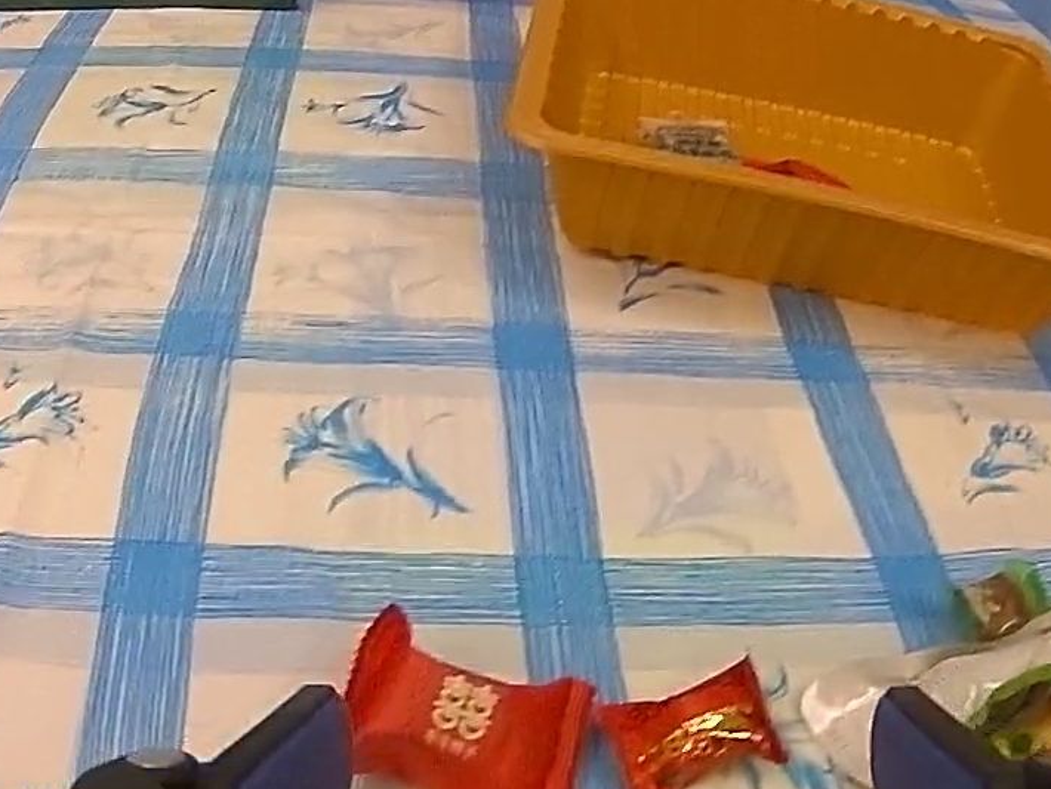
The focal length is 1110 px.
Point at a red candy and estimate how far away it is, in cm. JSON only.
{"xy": [492, 746], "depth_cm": 25.5}
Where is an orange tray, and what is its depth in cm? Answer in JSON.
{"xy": [927, 219], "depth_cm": 39.8}
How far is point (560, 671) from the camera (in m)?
0.302
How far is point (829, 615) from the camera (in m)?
0.333
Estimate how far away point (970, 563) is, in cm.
36.0
